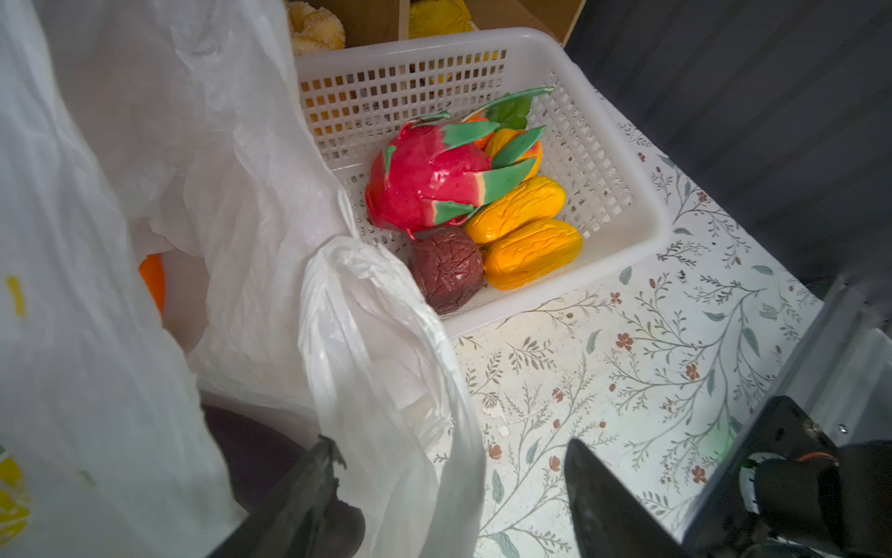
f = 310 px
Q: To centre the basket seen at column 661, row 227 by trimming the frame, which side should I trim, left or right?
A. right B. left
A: B
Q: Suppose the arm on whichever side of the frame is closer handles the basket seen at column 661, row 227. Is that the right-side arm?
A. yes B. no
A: A
